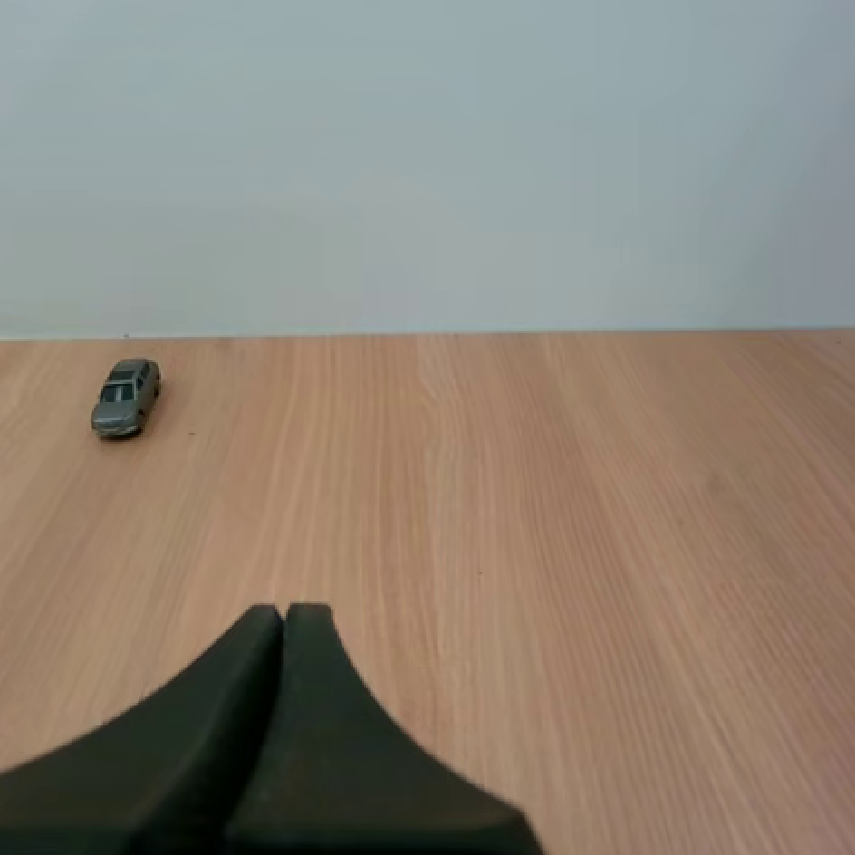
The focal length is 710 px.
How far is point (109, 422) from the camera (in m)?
0.38
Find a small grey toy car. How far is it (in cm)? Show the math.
Pixel: (131, 390)
Opposite edges: (104, 388), (150, 409)
Apparent size = sqrt((150 - 104)^2 + (409 - 388)^2) = 51 px
True size ≈ 2.7 cm
Distance from the camera = focal length * true size / apparent size = 710 * 2.7 / 51 = 37.6 cm
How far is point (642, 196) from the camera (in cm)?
43.1
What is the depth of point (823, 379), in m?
0.42
